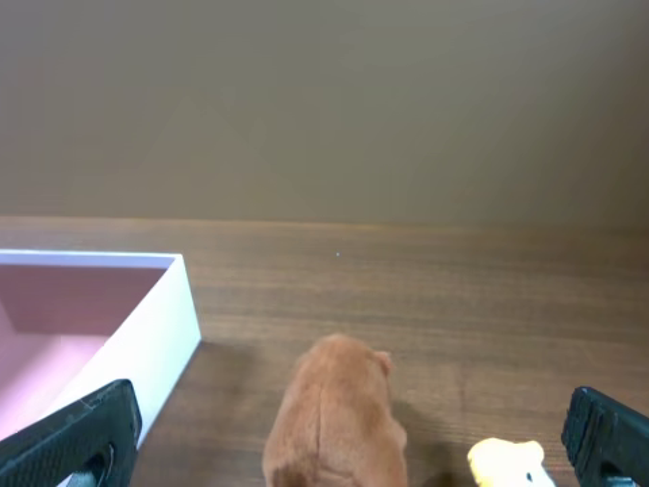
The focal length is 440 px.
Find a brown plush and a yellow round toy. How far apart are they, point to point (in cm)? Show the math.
Brown plush: pixel (334, 445), depth ≈ 22.1 cm
Yellow round toy: pixel (506, 461), depth ≈ 24.3 cm
Difference across the image ≈ 9.6 cm
Depth difference = 24.3 - 22.1 = 2.2 cm
Distance = √(difference across the image² + depth difference²) = √(9.6² + 2.2²) = 9.8 cm
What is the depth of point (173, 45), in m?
0.546
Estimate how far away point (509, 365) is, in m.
0.380
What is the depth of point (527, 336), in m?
0.416
